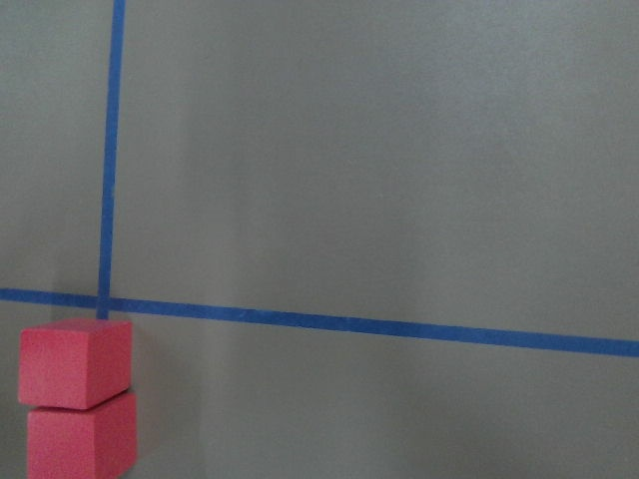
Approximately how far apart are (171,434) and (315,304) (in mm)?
142

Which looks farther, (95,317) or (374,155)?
(95,317)

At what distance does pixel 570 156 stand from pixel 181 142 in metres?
0.265

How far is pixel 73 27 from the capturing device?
0.358 metres

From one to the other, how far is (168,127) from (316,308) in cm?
17.2

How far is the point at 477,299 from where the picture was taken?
0.298 metres

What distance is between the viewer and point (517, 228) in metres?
0.295

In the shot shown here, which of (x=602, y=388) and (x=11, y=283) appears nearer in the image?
(x=602, y=388)

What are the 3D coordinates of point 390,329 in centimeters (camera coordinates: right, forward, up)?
(4.7, 30.7, -6.1)

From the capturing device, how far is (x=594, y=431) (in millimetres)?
283

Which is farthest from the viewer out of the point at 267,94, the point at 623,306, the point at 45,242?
the point at 45,242

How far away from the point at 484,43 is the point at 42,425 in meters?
0.379

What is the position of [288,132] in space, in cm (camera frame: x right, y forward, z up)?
(-2.2, 32.4, 7.4)

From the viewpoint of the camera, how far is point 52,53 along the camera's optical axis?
0.360m

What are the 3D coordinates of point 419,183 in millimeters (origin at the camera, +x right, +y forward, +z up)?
(67, 307, 36)

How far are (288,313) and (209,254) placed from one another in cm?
7.1

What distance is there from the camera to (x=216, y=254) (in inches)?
13.02

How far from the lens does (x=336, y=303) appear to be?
0.314m

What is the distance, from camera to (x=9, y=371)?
35.9 cm

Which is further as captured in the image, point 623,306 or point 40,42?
point 40,42

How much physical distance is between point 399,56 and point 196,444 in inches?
12.07

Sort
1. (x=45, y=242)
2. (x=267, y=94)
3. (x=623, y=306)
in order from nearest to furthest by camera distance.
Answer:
(x=623, y=306) < (x=267, y=94) < (x=45, y=242)

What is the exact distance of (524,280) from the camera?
0.962 ft
